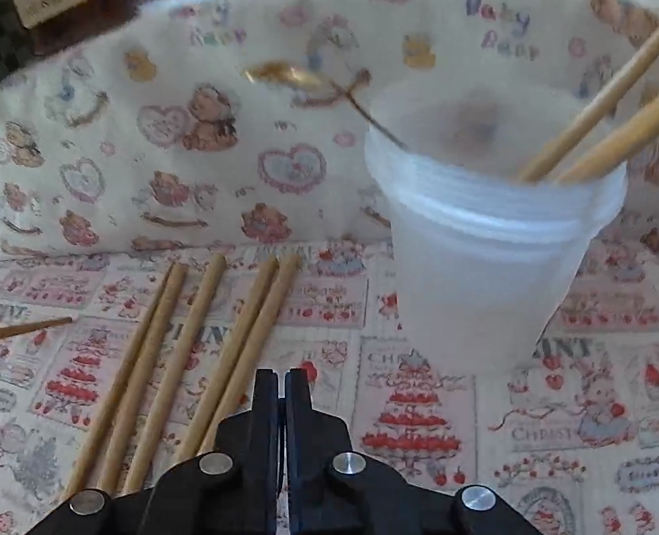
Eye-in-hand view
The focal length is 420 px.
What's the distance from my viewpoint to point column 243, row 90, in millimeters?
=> It's 180mm away.
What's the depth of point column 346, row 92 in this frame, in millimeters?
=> 179mm, roughly.
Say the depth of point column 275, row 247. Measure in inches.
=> About 9.7in.
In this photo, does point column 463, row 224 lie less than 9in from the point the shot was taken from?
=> Yep.
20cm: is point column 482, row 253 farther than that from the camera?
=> Nope.
